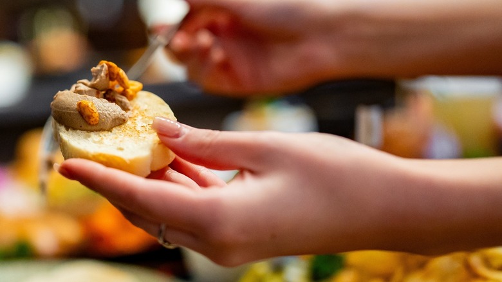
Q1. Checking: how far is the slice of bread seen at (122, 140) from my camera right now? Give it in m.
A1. 0.328 meters

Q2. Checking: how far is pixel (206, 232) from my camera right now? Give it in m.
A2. 0.295 meters

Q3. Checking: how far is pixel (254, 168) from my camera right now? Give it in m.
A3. 0.306 meters

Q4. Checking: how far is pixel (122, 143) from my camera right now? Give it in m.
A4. 0.325 meters

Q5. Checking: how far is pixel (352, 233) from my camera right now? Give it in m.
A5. 0.313 meters

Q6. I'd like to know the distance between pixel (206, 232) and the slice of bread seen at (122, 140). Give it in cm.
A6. 6.4 centimeters

